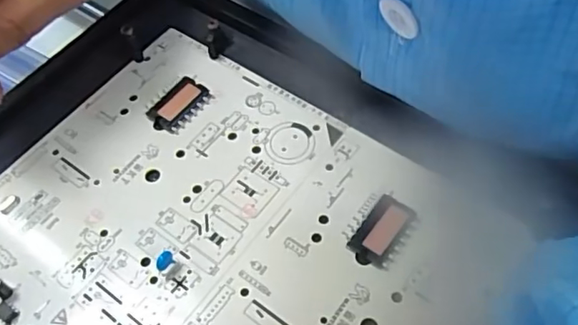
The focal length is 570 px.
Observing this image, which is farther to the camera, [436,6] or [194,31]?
[194,31]

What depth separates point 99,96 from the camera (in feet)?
1.06

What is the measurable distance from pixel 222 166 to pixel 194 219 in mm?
33

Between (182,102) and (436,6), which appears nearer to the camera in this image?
(436,6)

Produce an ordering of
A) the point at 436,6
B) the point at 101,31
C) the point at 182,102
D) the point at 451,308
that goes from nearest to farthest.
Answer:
the point at 436,6, the point at 451,308, the point at 182,102, the point at 101,31

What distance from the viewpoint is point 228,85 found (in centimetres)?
32.3

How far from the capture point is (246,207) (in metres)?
0.28

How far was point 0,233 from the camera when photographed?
280 mm

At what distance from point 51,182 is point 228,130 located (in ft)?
0.31

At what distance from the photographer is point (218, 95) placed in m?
0.32

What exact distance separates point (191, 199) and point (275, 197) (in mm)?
42

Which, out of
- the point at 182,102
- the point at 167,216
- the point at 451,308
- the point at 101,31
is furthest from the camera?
the point at 101,31

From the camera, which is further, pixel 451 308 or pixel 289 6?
pixel 289 6

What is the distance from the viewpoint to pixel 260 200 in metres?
0.28

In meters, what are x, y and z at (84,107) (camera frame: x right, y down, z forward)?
(-0.115, -0.031, 0.320)

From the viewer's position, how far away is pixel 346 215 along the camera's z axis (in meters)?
0.27

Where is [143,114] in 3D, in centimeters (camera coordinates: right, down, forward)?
(-8.2, -2.7, 31.8)

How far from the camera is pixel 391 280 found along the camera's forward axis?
25.5cm

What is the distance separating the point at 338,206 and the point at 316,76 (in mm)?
88

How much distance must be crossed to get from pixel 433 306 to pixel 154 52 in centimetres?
21.4

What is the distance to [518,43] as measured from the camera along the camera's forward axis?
210mm

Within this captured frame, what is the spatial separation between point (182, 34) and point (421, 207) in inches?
7.08

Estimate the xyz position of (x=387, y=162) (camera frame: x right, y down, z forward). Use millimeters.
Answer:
(50, 0, 288)
